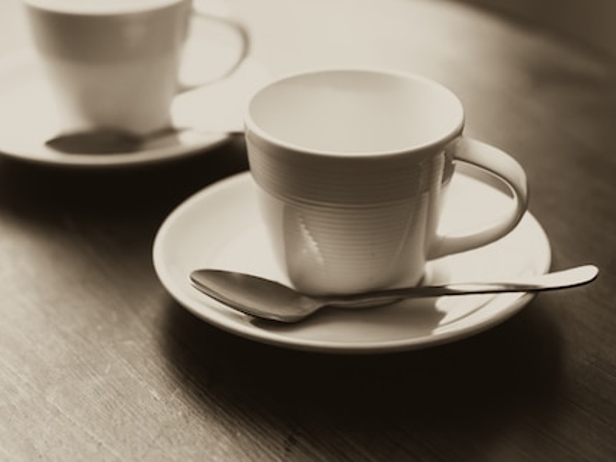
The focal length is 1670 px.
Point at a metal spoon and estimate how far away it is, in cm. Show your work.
Location: (305, 305)
Edges: (202, 291), (596, 277)
Size in pixels = √((596 − 202)² + (291 − 277)²) = 394 px
Real size ≈ 13.8 cm
Depth = focal length × real size ÷ size in pixels = 1670 × 13.8 ÷ 394 = 58.5 cm
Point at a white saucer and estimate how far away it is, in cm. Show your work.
Location: (344, 331)
Edges: (154, 259), (546, 271)
Size in pixels = √((546 − 154)² + (271 − 259)²) = 392 px
Real size ≈ 14.4 cm
Depth = focal length × real size ÷ size in pixels = 1670 × 14.4 ÷ 392 = 61.3 cm
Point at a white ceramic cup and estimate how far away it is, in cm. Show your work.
Location: (366, 176)
Edges: (248, 150), (524, 210)
Size in pixels = √((524 − 248)² + (210 − 150)²) = 282 px
Real size ≈ 10.0 cm
Depth = focal length × real size ÷ size in pixels = 1670 × 10.0 ÷ 282 = 59.2 cm
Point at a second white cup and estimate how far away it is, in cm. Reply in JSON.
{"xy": [117, 35], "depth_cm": 70.5}
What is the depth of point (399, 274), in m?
0.597
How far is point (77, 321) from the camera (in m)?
0.604
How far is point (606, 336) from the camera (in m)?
0.586
